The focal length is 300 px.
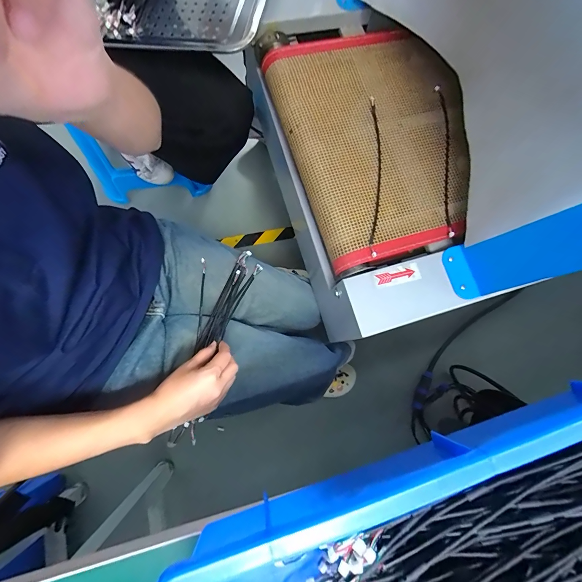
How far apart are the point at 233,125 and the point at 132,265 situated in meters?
0.319

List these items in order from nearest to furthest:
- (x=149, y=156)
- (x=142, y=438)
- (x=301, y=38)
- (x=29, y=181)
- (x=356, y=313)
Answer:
(x=29, y=181) → (x=142, y=438) → (x=356, y=313) → (x=301, y=38) → (x=149, y=156)

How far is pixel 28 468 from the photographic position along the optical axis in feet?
0.949

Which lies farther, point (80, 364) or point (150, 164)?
point (150, 164)

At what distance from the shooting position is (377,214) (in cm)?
45.6

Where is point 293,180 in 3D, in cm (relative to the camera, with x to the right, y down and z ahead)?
(0.5, -19.9, 53.2)

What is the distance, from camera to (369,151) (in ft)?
1.567

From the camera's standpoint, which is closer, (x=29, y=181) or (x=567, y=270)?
(x=29, y=181)

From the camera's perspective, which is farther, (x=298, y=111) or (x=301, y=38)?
(x=301, y=38)

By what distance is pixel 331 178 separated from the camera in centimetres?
46.8

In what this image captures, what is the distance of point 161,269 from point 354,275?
28.3 cm

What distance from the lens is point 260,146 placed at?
111.2cm

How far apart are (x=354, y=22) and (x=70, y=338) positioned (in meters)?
0.709

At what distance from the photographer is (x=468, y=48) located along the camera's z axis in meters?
0.401

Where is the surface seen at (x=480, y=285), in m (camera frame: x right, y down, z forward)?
(0.272, -0.008, 0.424)

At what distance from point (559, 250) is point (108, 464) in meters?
1.079

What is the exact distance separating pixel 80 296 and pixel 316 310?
385 millimetres

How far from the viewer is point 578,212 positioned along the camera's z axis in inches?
11.08

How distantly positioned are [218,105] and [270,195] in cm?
53.0

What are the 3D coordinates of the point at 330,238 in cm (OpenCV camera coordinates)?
(6.2, -8.0, 45.7)

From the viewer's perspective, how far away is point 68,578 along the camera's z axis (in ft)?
0.725

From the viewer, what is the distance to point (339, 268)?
45.0 cm

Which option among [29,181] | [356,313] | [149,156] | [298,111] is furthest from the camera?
[149,156]
